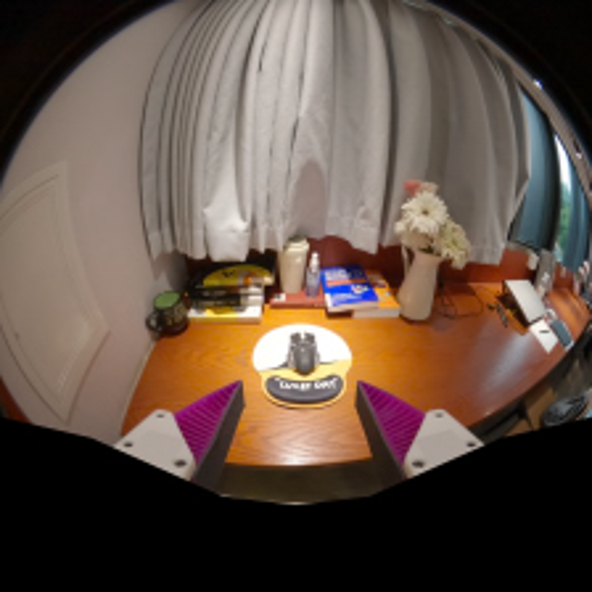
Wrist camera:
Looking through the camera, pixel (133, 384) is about 41.8 cm away.
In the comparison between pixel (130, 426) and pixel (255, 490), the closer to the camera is pixel (130, 426).
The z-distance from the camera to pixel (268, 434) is 37.2 cm.
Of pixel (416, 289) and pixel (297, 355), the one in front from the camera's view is pixel (297, 355).
